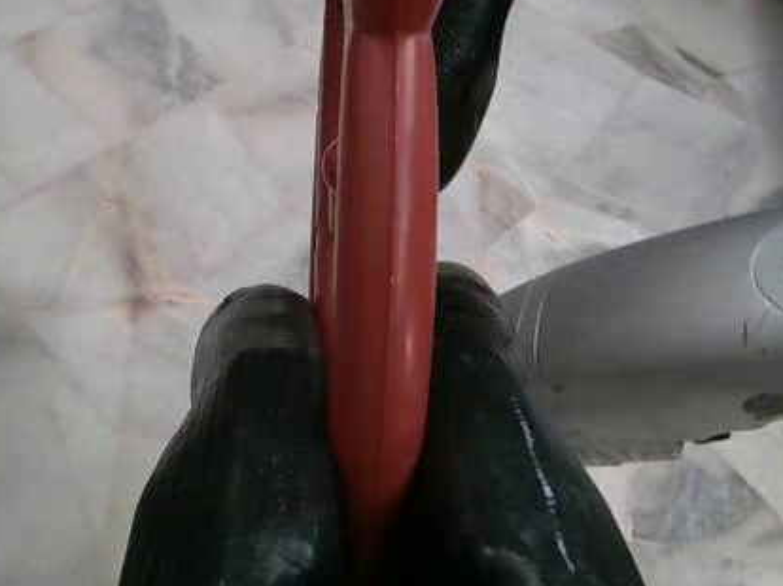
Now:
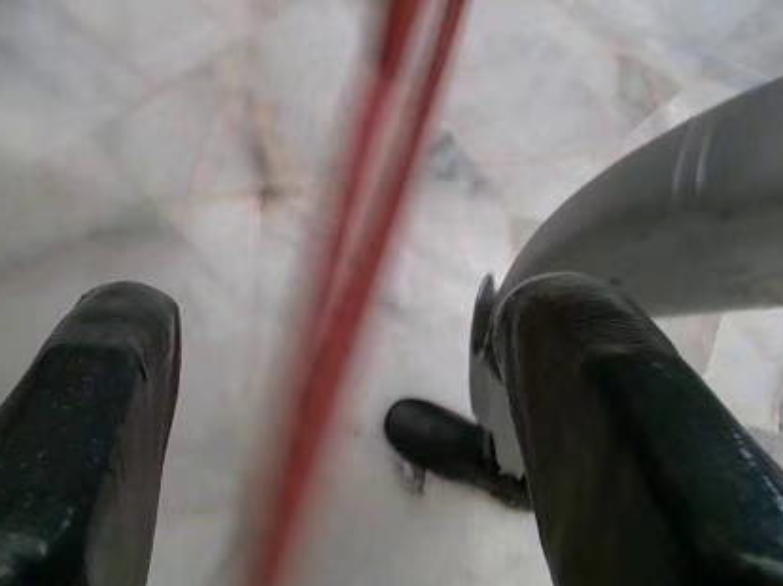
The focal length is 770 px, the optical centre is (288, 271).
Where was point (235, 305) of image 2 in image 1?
[101, 421]
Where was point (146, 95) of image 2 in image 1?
[15, 198]
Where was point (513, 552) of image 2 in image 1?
out of view
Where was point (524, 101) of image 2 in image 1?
hidden
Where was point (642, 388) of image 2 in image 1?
on the gripper
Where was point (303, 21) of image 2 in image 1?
[179, 129]
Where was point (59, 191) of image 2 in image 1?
out of view
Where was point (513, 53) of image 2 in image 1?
hidden
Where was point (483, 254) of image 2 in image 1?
hidden
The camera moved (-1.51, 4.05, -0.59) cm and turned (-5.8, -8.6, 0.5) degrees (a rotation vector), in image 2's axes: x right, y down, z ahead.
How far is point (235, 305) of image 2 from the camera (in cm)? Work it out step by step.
Same point in image 1: (101, 421)
Lens distortion: small
Without the rotation = (101, 421) rotated by (5.8, 8.6, -0.5) degrees = (223, 340)
Shift in y = 340 - 305 = 35 px
Pixels from centre = 340 - 271 = 69 px
Depth = (focal length * move down - pixels from centre * move ahead) / shift = (770 * 4.05 - 69 * (-0.59)) / 35 = (3118.5 - (-40.71)) / 35 = 3159.21 / 35 = 90.3 cm
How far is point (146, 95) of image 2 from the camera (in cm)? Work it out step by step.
Same point in image 1: (15, 198)
Lens distortion: small
Without the rotation = (15, 198) rotated by (5.8, 8.6, -0.5) degrees = (136, 125)
Shift in y = 125 - 95 = 30 px
Pixels from centre = 125 - 271 = -146 px
Depth = (focal length * move down - pixels from centre * move ahead) / shift = (770 * 4.05 - (-146) * (-0.59)) / 30 = (3118.5 - 86.14) / 30 = 3032.36 / 30 = 101.1 cm
